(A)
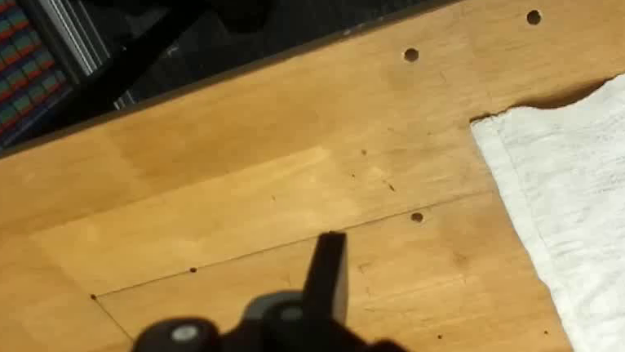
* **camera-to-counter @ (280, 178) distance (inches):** 18
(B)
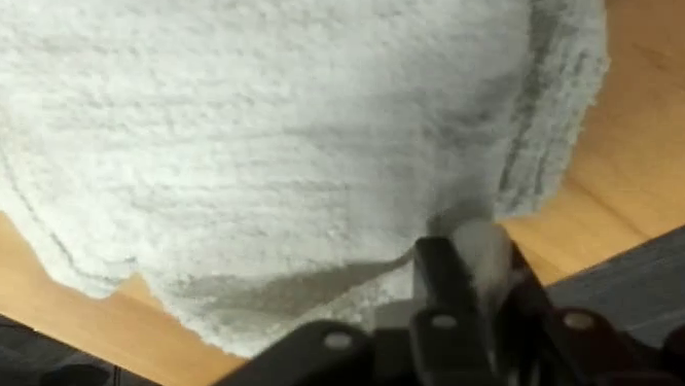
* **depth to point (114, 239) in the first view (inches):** 21
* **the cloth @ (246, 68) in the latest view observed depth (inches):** 6
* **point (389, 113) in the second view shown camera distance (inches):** 6
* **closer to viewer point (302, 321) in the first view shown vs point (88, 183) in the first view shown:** point (302, 321) in the first view shown
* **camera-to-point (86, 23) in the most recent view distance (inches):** 6
